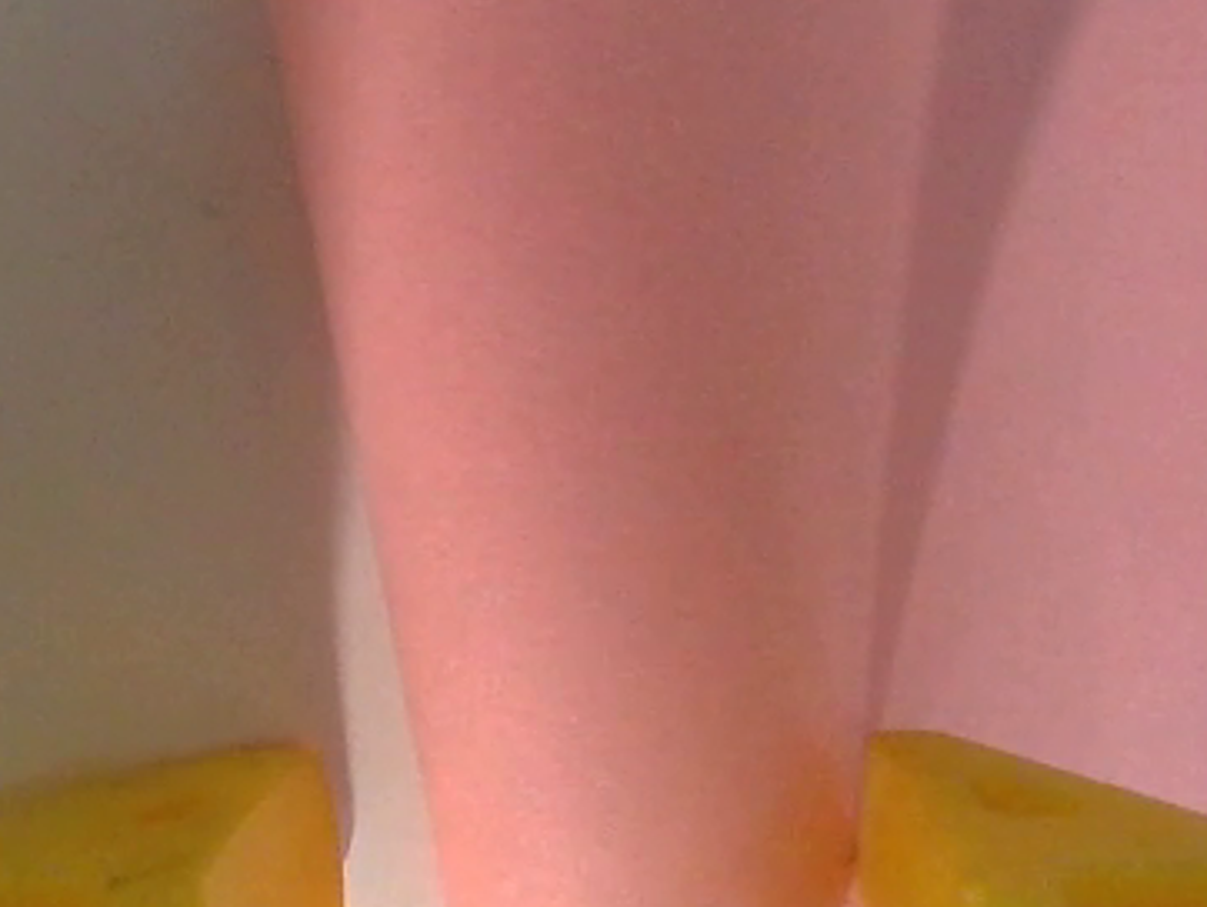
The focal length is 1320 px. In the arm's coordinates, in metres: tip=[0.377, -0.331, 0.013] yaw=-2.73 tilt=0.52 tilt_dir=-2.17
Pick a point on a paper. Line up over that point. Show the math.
Paper: pixel (765, 171)
Spot straight below the gripper: (553, 765)
Error right in the picture ≈ 0.016 m
Error up in the picture ≈ 0.043 m
Picture right, in the arm's axes = (cos(yaw), sin(yaw)) = (cos(-2.73), sin(-2.73)) = (-0.916, -0.400)
Picture up, in the arm's axes = (-sin(yaw), cos(yaw)) = (0.400, -0.916)
Move = error right × picture right + error up × picture up = 0.016 × (-0.916, -0.400) + 0.043 × (0.400, -0.916) = (0.003, -0.046) m
Goal = tip + move = (0.377, -0.331) + (0.003, -0.046) = (0.380, -0.377) m
Distance to move = √(0.003² + (-0.046)²) = 0.046 m
Lined up already (within 0.02 m)? 0.046 ≥ 0.02, so no
